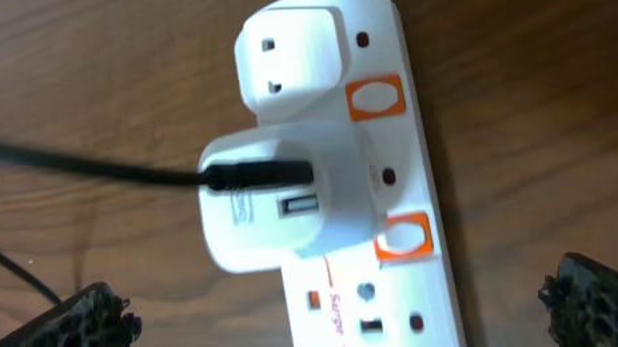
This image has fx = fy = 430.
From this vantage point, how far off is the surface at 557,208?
Approx. 0.162 metres
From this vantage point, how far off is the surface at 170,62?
Approx. 0.240 metres
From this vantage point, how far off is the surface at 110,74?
Approx. 0.260 metres
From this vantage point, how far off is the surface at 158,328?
Approx. 0.247 metres
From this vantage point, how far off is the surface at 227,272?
Approx. 0.226 metres
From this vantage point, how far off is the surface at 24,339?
Approx. 0.080 metres
